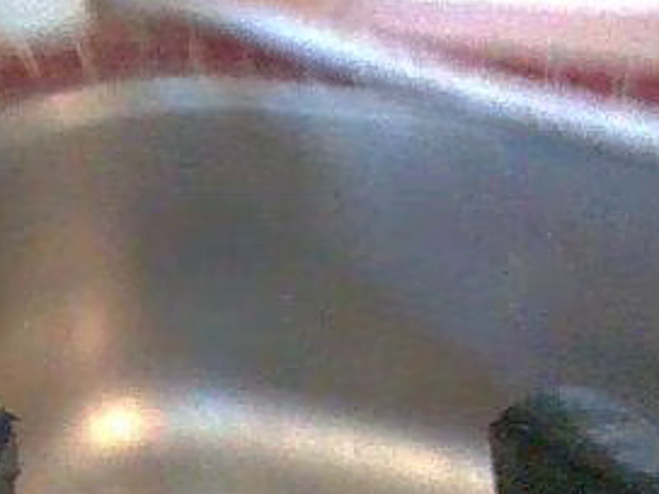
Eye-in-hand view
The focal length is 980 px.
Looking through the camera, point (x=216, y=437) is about 34.5 centimeters away.
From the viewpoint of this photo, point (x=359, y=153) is 31.4 centimeters away.
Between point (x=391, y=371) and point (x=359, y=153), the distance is 7.9 centimeters.
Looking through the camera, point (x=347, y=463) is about 34.0 centimeters away.
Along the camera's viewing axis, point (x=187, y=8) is 33.2 centimeters out.
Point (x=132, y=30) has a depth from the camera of 32.8 centimeters.
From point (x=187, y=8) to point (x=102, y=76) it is 3.9 centimeters.
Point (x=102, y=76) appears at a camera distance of 31.5 centimeters.
